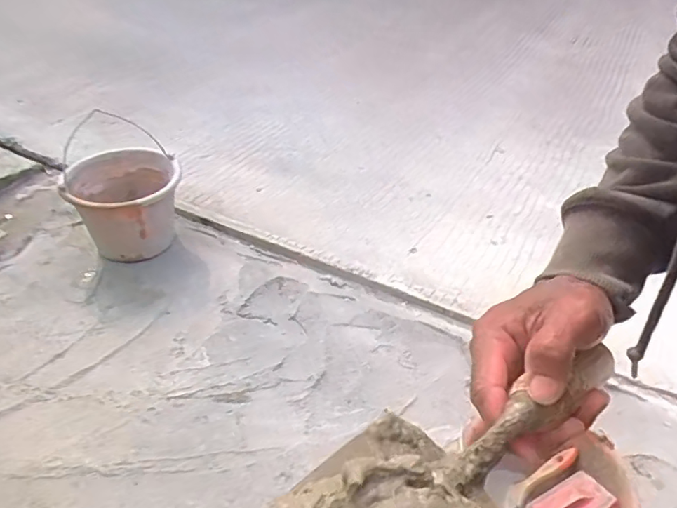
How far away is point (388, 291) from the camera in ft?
3.95

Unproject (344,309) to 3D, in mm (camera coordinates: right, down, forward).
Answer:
(12, 120, 1158)

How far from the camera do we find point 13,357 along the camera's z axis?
1024 mm

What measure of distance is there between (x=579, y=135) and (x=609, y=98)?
0.34m

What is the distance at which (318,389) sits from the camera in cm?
99.8

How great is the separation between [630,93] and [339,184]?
1.27 metres

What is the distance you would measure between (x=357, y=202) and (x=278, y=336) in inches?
18.83

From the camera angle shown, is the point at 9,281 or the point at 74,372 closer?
the point at 74,372

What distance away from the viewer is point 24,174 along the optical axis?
155.5cm

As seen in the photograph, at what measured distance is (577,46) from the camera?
2288mm

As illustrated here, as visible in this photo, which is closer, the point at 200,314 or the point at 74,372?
the point at 74,372

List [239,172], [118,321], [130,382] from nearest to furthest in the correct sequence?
[130,382], [118,321], [239,172]

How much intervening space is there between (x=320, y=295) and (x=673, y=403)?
713 mm

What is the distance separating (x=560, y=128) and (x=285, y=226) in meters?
1.02

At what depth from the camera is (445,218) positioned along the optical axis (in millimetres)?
1386

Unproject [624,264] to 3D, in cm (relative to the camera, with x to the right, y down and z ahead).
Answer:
(18.2, 0.7, 34.4)

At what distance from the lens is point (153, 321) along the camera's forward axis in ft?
3.62

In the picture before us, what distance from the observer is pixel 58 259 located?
1276 millimetres

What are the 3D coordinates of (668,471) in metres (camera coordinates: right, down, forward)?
(0.551, 0.363, 0.898)

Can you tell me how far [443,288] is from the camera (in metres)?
1.19

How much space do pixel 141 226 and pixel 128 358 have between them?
332 mm

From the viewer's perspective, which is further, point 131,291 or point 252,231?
point 252,231

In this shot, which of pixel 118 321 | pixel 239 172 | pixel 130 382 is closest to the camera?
pixel 130 382
